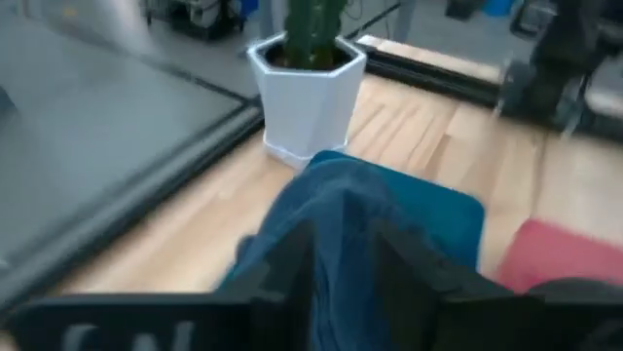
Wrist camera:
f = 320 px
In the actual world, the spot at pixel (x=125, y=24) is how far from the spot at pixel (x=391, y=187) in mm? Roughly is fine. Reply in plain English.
Straight-line distance, the spot at pixel (x=125, y=24) to the spot at pixel (x=391, y=187): 3774 mm.
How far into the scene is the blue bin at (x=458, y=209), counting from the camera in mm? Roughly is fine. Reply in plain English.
Along the camera's viewing axis, the blue bin at (x=458, y=209) is 324 mm out.
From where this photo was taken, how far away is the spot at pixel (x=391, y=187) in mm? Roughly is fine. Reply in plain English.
The camera is separated from the spot at pixel (x=391, y=187) by 345 mm.
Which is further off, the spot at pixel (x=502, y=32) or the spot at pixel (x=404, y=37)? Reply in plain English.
From the camera's viewpoint, the farther of the spot at pixel (x=502, y=32) and the spot at pixel (x=404, y=37) is the spot at pixel (x=502, y=32).
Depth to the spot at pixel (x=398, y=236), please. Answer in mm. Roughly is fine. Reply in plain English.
The camera sees the spot at pixel (x=398, y=236) at a depth of 87 mm.
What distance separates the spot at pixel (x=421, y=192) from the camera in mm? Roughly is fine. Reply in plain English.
From where the picture was taken, the spot at pixel (x=421, y=192) is about 335 mm away.
